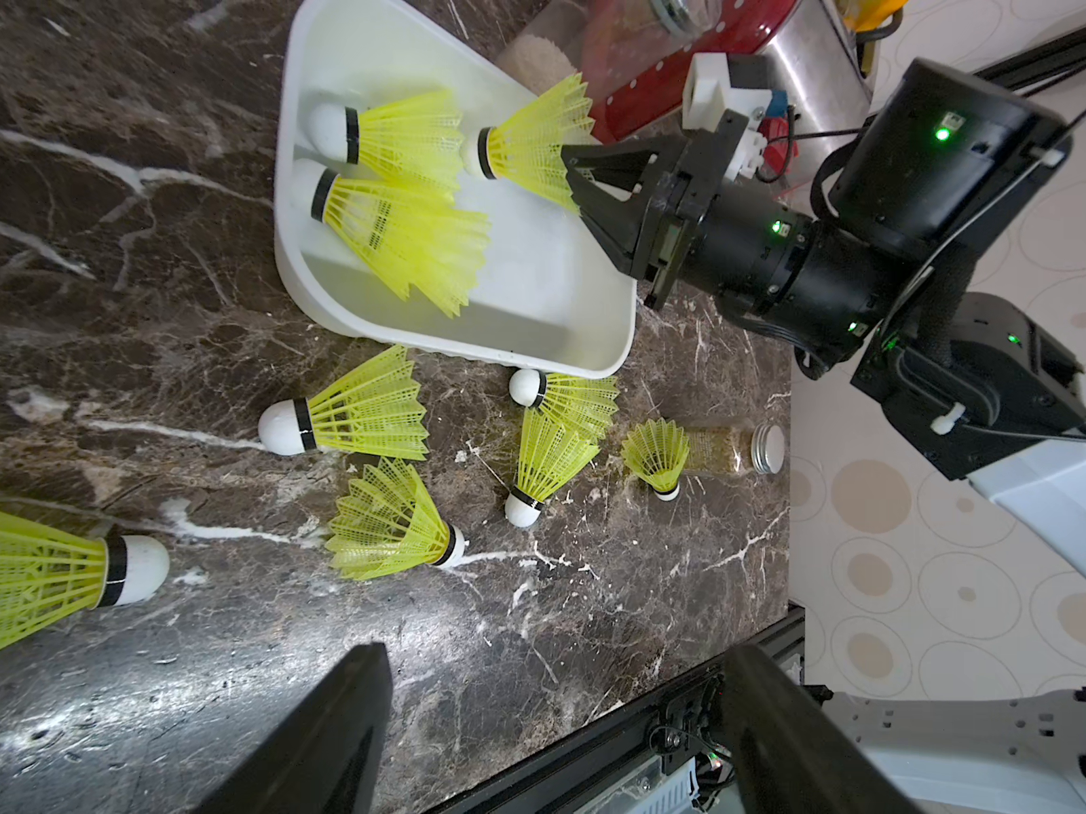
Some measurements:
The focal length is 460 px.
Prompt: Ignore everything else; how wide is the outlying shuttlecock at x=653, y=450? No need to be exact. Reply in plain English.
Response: About 6 cm, judging by the image.

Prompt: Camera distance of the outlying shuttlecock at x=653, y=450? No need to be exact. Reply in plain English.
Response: The outlying shuttlecock at x=653, y=450 sits about 44 cm away.

